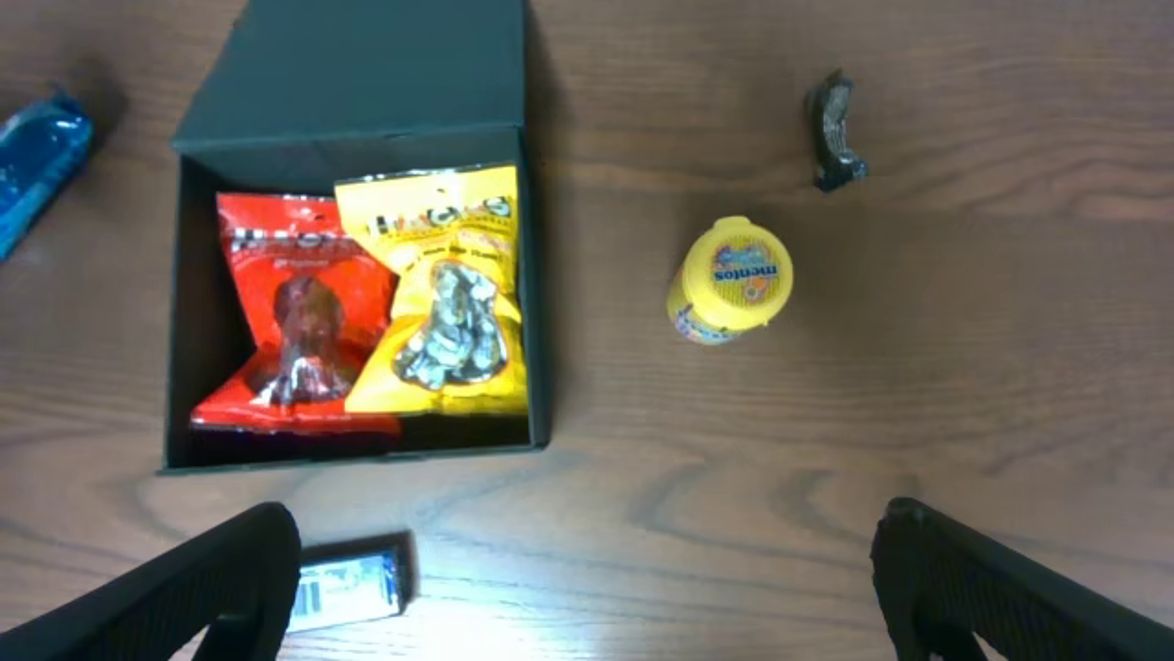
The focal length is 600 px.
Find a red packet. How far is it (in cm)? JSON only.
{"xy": [316, 287], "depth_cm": 34.9}
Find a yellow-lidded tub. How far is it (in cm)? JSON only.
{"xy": [736, 276], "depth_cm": 30.7}
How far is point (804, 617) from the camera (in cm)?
36.5
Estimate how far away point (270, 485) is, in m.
0.38
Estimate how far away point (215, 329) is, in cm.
35.1
